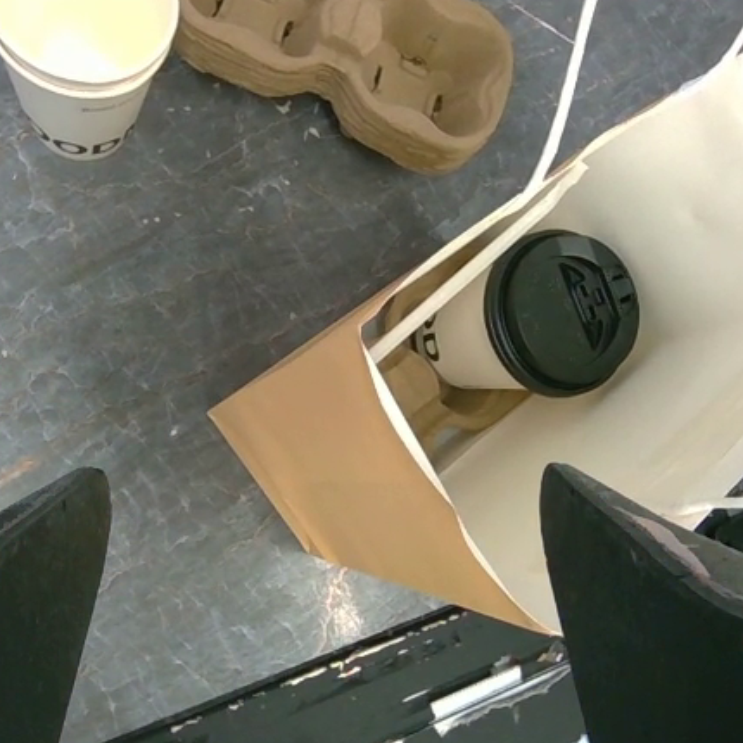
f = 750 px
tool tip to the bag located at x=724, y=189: 10.6 in
